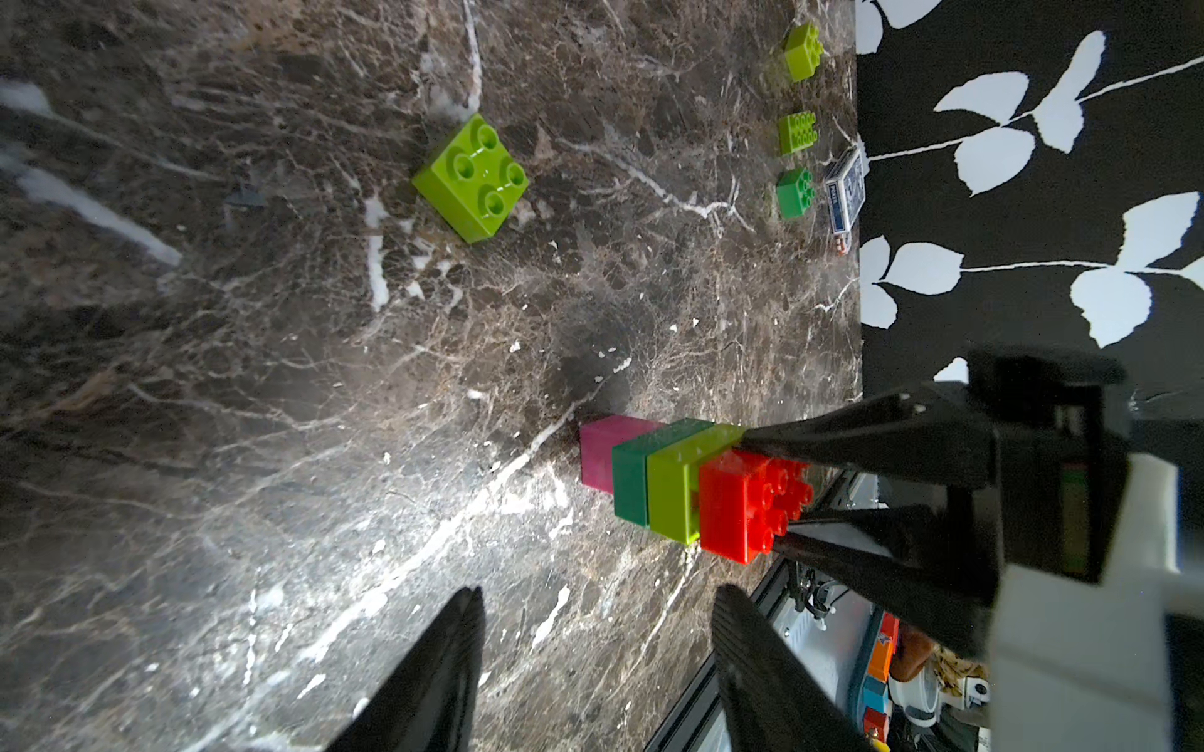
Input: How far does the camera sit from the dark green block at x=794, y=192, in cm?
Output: 39.8 cm
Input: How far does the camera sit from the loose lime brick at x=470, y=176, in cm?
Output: 15.6 cm
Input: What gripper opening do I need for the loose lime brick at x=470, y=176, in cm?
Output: 3.6 cm
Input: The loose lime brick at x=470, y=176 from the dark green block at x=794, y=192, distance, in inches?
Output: 13.8 in
